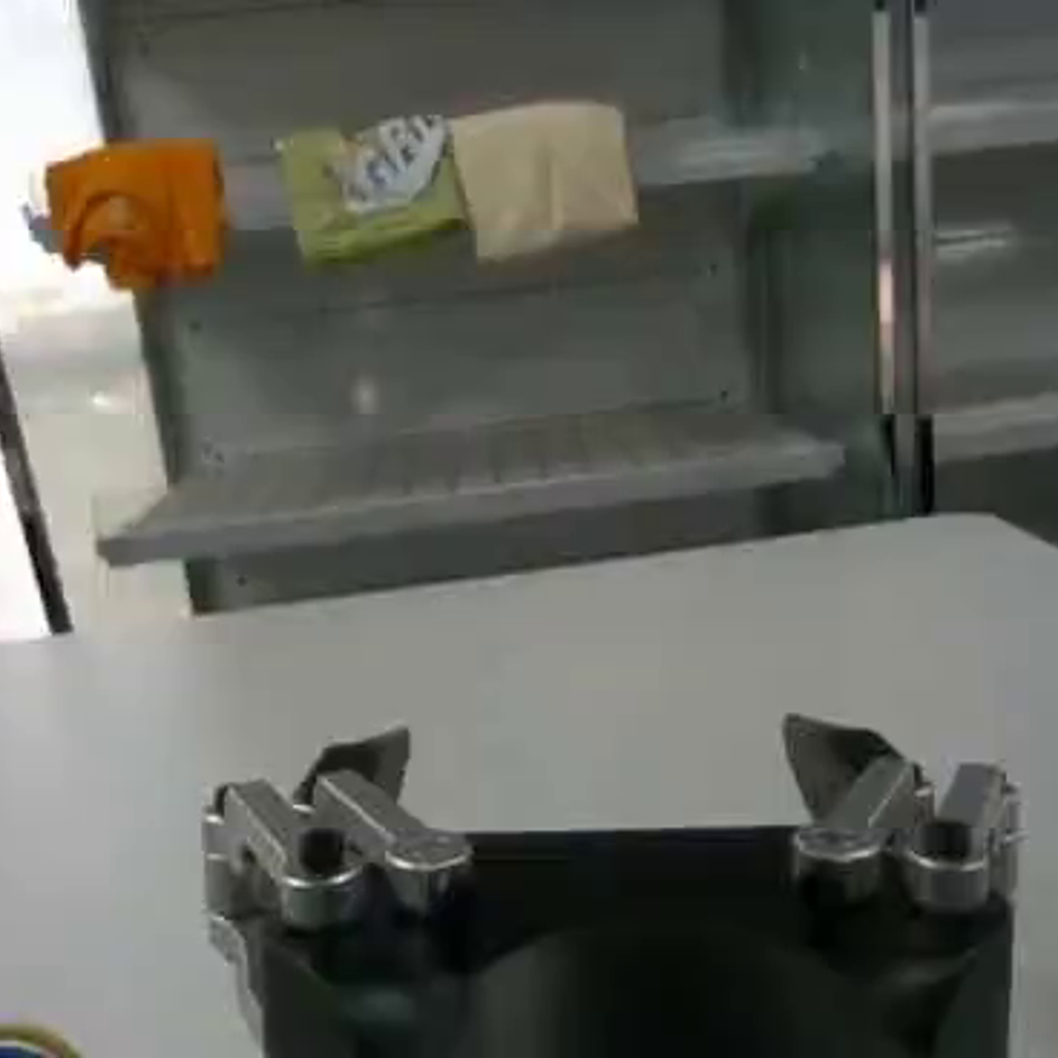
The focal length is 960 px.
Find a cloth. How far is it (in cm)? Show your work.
Location: (139, 194)
Edges: (53, 215), (222, 215)
Size in the image = 222 - 53 = 169 px
Physical size ≈ 18.5 cm
Distance = focal length * physical size / size in the image = 960 * 18.5 / 169 = 105.1 cm
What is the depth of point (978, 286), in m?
1.496
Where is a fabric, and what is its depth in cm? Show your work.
Location: (375, 185)
Edges: (292, 203), (452, 169)
Size in the image = sqrt((452 - 292)^2 + (203 - 169)^2) = 164 px
Physical size ≈ 18.0 cm
Distance = focal length * physical size / size in the image = 960 * 18.0 / 164 = 105.4 cm
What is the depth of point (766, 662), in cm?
45.4
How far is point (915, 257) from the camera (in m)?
1.010
